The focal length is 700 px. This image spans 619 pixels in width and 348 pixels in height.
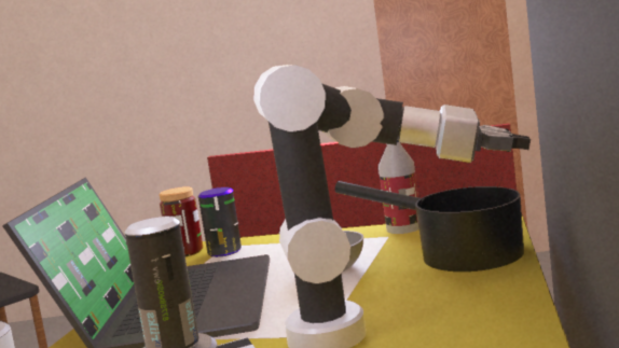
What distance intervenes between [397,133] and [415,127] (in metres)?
0.025

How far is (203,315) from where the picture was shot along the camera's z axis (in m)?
1.030

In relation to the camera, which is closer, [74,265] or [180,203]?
[74,265]

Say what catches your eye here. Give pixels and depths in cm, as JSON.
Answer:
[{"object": "bottle", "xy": [400, 182], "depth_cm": 131.2}]

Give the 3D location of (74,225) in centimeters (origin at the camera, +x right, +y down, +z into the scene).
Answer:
(-35.7, 7.8, 111.8)

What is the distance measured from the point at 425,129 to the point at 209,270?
1.688ft

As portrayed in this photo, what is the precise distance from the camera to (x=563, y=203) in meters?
1.067

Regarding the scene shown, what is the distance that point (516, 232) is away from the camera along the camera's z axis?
1076mm

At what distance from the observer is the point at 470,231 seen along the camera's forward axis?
3.453ft

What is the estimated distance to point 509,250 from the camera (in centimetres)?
107.0

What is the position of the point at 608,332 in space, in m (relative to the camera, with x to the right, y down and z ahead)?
(0.344, 0.183, 0.790)

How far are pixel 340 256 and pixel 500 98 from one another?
1.892 metres

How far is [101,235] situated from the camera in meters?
1.191

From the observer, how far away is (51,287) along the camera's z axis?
3.140 ft

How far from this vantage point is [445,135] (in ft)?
2.850

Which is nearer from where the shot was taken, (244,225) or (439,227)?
(439,227)

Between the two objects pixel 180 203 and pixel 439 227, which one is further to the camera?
pixel 180 203

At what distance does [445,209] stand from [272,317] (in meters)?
0.377
